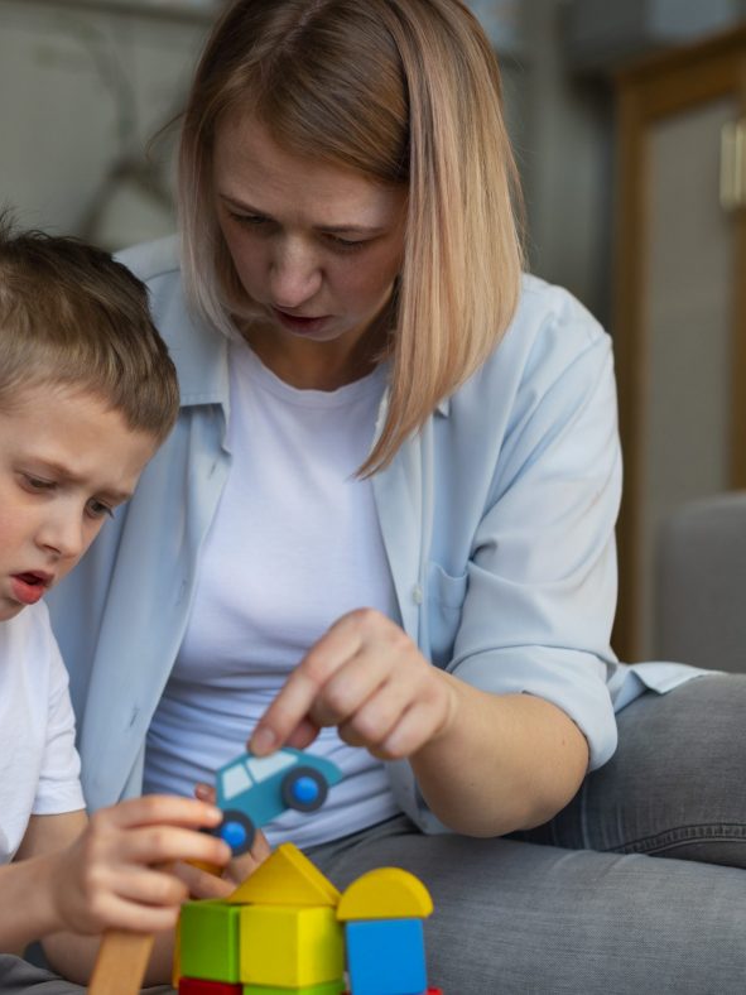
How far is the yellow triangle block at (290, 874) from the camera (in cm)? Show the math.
Endpoints: (228, 898), (338, 901)
Physical span ~ 6.5 cm
Apparent span = sqrt((338 - 228)**2 + (901 - 898)**2) = 110 px
Focal length ~ 1560 px
Depth = focal length * physical span / apparent span = 1560 * 6.5 / 110 = 92.2 cm
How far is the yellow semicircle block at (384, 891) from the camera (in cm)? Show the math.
Endpoints: (336, 905), (432, 902)
Physical span ~ 5.5 cm
Apparent span = sqrt((432 - 336)**2 + (905 - 902)**2) = 96 px
Depth = focal length * physical span / apparent span = 1560 * 5.5 / 96 = 89.4 cm
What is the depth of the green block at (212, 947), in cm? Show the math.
Endpoints: (208, 899), (208, 981)
Physical span ~ 4.8 cm
Apparent span = 981 - 899 = 82 px
Depth = focal length * physical span / apparent span = 1560 * 4.8 / 82 = 91.3 cm
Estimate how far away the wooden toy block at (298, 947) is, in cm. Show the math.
Endpoints: (239, 947), (343, 948)
Physical span ~ 5.9 cm
Apparent span = sqrt((343 - 239)**2 + (948 - 947)**2) = 104 px
Depth = focal length * physical span / apparent span = 1560 * 5.9 / 104 = 88.5 cm
